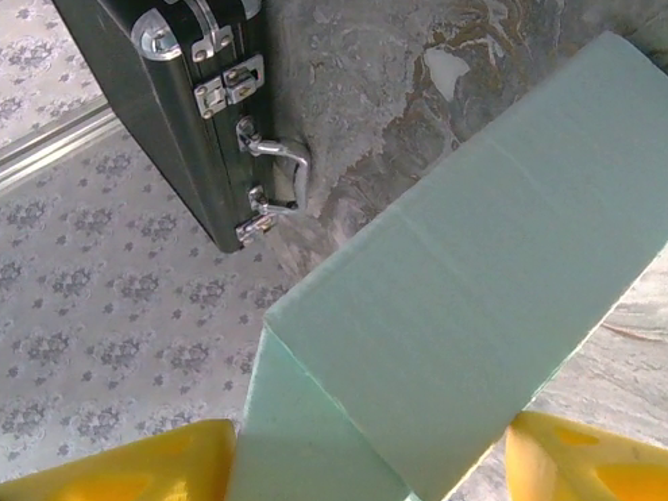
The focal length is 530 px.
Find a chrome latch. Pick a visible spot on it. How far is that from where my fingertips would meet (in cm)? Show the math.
Where the fingertips would meet: pixel (373, 440), depth: about 9.3 cm
Chrome latch: pixel (238, 81), depth: about 27.4 cm
Ahead = object depth - fingertip depth = 27.4 - 9.3 = 18.1 cm
Right of the fingertips: about -6.9 cm
Down from the fingertips: about -11.9 cm
Distance = sqrt(ahead^2 + right^2 + down^2) = sqrt(18.1^2 + (-6.9)^2 + (-11.9)^2) = 22.7 cm
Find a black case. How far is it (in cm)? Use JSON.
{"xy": [157, 0], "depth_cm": 22.8}
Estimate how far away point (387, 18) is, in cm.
18.9
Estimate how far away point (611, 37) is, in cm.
11.7
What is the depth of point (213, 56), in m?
0.25
